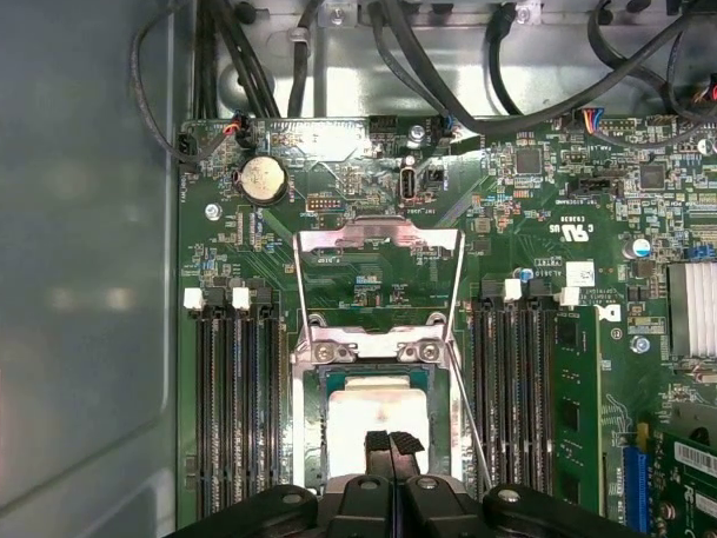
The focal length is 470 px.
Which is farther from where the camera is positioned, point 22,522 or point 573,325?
point 573,325

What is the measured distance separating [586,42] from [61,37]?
0.230 m

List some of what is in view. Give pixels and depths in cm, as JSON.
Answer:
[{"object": "cpu cover", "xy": [383, 237], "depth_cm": 21.4}]

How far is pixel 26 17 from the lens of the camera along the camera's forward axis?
123mm

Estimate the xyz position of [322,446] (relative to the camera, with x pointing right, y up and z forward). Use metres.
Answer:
(-0.016, -0.079, 0.206)

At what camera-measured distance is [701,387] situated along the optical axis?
0.210m

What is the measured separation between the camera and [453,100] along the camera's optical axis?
185 millimetres

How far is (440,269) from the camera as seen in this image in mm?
214

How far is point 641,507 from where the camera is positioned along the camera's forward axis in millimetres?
199

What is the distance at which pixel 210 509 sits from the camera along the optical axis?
8.11 inches

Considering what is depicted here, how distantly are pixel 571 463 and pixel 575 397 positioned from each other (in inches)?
1.09

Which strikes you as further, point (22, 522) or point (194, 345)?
point (194, 345)

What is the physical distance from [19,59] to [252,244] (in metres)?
0.112

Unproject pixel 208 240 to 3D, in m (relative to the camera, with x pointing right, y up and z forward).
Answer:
(-0.069, 0.013, 0.216)

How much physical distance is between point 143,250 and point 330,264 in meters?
0.079

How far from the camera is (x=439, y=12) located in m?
0.236

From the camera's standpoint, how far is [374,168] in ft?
0.714

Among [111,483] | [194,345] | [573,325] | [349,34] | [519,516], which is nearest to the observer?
[519,516]
